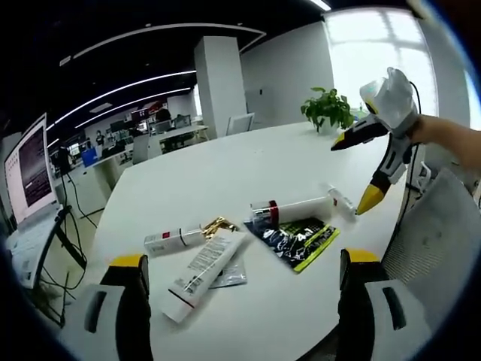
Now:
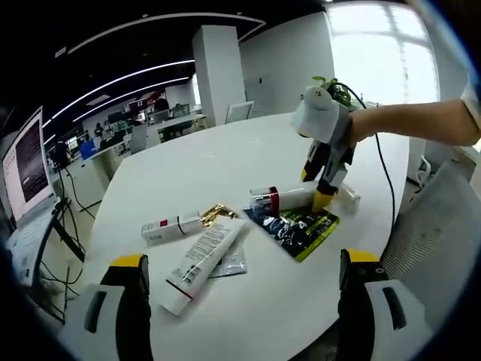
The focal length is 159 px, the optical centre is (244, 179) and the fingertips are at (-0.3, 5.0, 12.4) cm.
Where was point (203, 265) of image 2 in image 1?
[204, 275]
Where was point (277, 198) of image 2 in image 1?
[277, 211]
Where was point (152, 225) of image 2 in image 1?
[154, 236]
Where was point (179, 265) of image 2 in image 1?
[182, 276]
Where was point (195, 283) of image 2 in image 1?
[197, 293]
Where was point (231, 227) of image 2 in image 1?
[232, 239]
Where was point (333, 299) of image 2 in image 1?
[333, 304]
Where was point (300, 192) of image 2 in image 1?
[299, 206]
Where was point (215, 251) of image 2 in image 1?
[216, 263]
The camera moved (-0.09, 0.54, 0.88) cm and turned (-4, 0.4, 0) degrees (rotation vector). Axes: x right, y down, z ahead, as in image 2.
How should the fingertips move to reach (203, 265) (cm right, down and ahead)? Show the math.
Match in image 1: (204, 275)
Lens distortion: too large to triangulate
Estimated depth ≈ 18.2 cm
Right of the camera ≈ -5.4 cm
Down from the camera ≈ 11.2 cm
From the fingertips = (right, down, depth) - fingertips = (-5.4, 11.2, 18.2) - (-0.3, 5.0, 12.4) = (-5.1, 6.2, 5.8) cm
Between the fingers? no
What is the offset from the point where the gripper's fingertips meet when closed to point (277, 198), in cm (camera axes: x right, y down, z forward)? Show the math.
Match in image 1: (277, 211)
Lens distortion: small
Corrected for the turn = (277, 211) rotated by (4, -0.4, 0) degrees = (275, 200)
Parallax in x = 275 - 277 = -2 px, too small to triangulate
Estimated depth ≈ 27.0 cm
Right of the camera ≈ 5.8 cm
Down from the camera ≈ 3.2 cm
From the fingertips = (right, down, depth) - fingertips = (5.8, 3.2, 27.0) - (-0.3, 5.0, 12.4) = (6.1, -1.8, 14.6) cm
Between the fingers? no
